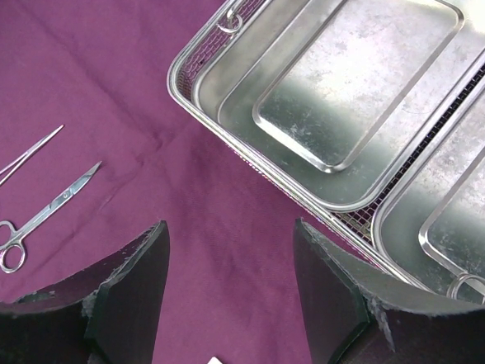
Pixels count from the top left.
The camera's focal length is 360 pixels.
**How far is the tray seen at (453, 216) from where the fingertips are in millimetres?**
roughly 188 mm

